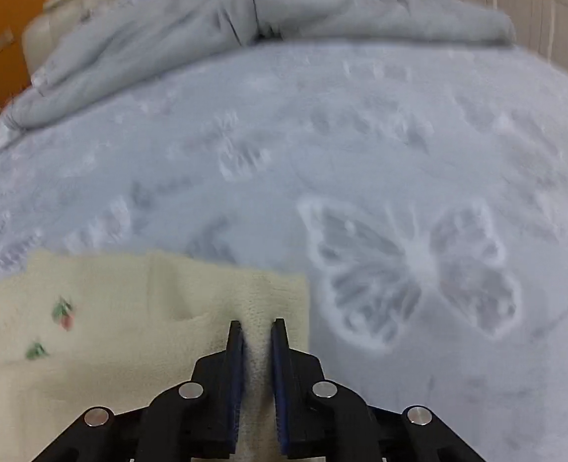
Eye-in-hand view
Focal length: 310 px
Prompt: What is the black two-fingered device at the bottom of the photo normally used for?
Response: It is normally used for gripping and holding objects.

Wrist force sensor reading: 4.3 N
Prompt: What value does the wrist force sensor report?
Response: The wrist force sensor reports 4.3 N.

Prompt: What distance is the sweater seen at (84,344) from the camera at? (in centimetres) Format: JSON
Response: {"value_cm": 13.0}

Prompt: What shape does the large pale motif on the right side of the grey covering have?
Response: The motif has the shape of a butterfly with its wings spread.

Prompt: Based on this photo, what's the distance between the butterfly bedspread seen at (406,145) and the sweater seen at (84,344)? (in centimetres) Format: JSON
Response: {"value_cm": 26.9}

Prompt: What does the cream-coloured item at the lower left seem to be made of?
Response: It seems to be made of soft fabric.

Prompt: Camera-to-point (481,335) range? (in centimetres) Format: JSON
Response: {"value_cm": 12.2}

